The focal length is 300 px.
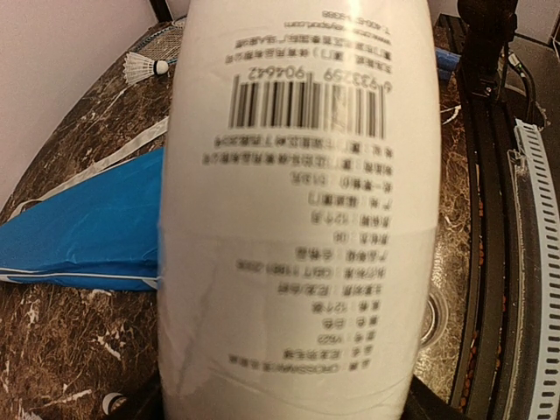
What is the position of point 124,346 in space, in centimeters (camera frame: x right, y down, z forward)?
(-14.7, 13.4, 25.3)

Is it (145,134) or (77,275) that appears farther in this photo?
(145,134)

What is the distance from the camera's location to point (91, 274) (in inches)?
10.74

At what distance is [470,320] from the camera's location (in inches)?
8.45

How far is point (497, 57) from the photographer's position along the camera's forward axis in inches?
12.74

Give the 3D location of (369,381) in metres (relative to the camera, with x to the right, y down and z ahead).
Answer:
(0.020, 0.035, 0.052)

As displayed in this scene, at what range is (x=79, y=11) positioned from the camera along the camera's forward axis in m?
0.471

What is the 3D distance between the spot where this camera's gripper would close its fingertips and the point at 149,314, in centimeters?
22.0

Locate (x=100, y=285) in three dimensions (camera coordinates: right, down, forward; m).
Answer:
(-0.186, 0.081, 0.282)

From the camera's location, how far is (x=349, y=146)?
0.048 metres

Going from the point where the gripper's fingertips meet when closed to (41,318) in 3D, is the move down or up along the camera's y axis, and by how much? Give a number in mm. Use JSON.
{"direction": "down", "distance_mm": 80}

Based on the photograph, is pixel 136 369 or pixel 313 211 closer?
pixel 313 211

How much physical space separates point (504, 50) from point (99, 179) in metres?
0.612

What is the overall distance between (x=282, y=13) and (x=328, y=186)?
35mm

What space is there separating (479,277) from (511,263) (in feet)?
0.139

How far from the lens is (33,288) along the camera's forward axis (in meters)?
0.303

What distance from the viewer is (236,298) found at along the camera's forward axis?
0.050 metres

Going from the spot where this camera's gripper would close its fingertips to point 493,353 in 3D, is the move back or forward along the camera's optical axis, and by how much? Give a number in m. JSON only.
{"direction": "forward", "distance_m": 0.102}

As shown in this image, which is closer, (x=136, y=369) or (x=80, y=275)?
(x=136, y=369)

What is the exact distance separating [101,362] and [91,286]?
0.280ft

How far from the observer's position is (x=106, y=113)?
0.464m

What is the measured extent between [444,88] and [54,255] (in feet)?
1.792

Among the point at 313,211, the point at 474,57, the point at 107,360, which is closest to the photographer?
the point at 313,211

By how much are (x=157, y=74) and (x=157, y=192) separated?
30.6cm

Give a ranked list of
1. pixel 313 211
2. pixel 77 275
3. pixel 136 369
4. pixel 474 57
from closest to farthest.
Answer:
1. pixel 313 211
2. pixel 136 369
3. pixel 77 275
4. pixel 474 57

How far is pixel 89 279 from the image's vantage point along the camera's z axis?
277 millimetres

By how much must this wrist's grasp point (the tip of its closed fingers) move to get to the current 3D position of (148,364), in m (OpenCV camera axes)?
(-0.119, 0.090, 0.148)
